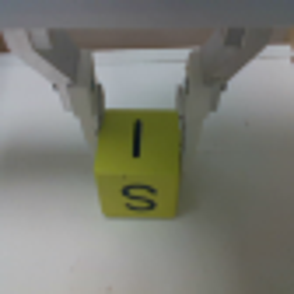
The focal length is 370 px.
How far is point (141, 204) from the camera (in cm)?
18.1
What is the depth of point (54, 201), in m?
0.174
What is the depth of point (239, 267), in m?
0.154
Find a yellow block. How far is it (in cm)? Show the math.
Position in the image: (138, 162)
Edges: (96, 162), (176, 162)
Size in pixels = 176 − 96 = 80 px
Real size ≈ 3.5 cm
Depth = focal length × real size / size in pixels = 370 × 3.5 / 80 = 16.2 cm
